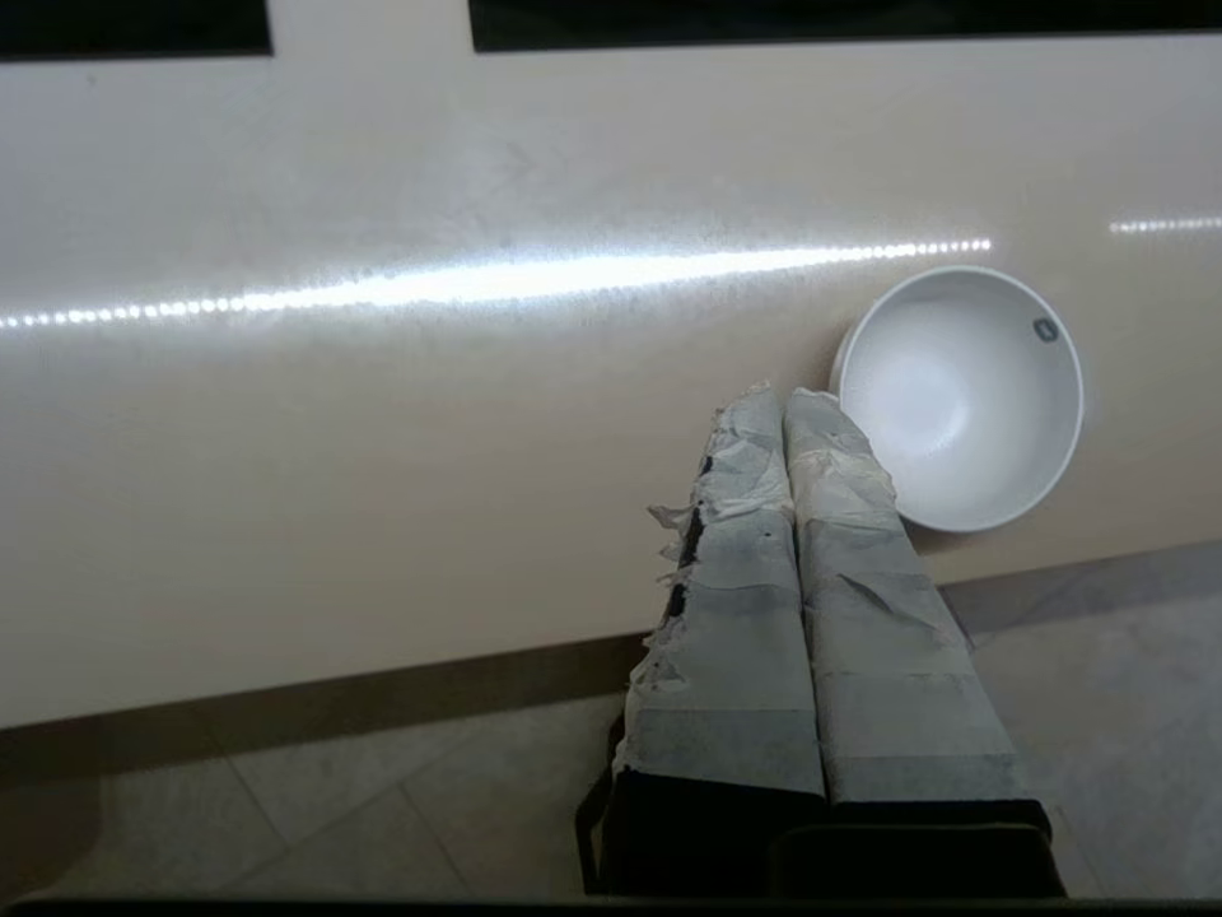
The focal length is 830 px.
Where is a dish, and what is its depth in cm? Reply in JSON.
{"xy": [959, 394], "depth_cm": 40.8}
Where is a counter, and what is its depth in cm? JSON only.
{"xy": [276, 446], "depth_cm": 36.7}
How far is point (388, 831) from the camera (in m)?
1.254
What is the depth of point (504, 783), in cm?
128.4
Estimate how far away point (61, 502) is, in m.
0.351
